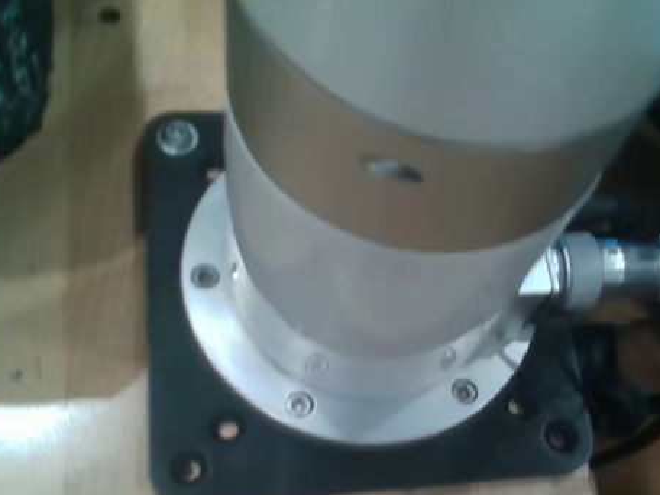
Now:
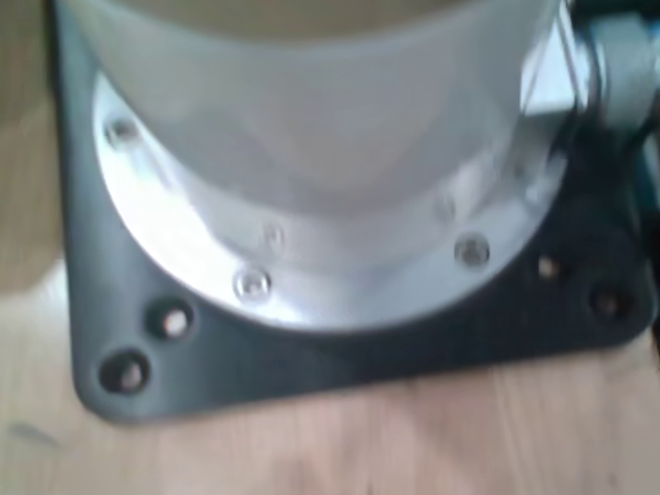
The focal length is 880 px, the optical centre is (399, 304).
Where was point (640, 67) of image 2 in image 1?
[594, 269]
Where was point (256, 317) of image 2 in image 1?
[299, 430]
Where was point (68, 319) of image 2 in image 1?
[141, 421]
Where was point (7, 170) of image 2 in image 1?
[98, 298]
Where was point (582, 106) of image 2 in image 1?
[555, 292]
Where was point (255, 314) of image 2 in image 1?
[298, 428]
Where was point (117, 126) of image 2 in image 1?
[201, 272]
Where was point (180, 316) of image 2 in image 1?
[232, 424]
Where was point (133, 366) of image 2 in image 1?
[194, 463]
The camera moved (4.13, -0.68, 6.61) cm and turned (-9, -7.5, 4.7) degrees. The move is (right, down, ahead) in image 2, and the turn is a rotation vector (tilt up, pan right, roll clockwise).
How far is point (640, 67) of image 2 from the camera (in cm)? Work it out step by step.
In image 1: (594, 269)
Lens distortion: small
With the camera's turn undone = (594, 269) rotated by (9, 7.5, -4.7) degrees = (715, 102)
Shift in x = 715 - 640 = 75 px
Pixels from centre = 715 - 399 = 316 px
Depth = (focal length · move right - pixels from centre · move ahead) / shift = (880 · 4.13 - 316 · 6.61) / 75 = (3634.4 - 2088.76) / 75 = 1545.64 / 75 = 20.6 cm
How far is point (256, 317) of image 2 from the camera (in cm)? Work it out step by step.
In image 1: (299, 430)
Lens distortion: small
With the camera's turn undone = (299, 430) rotated by (9, 7.5, -4.7) degrees = (420, 293)
Shift in x = 420 - 256 = 164 px
Pixels from centre = 420 - 399 = 21 px
Depth = (focal length · move right - pixels from centre · move ahead) / shift = (880 · 4.13 - 21 · 6.61) / 164 = (3634.4 - 138.81) / 164 = 3495.59 / 164 = 21.3 cm
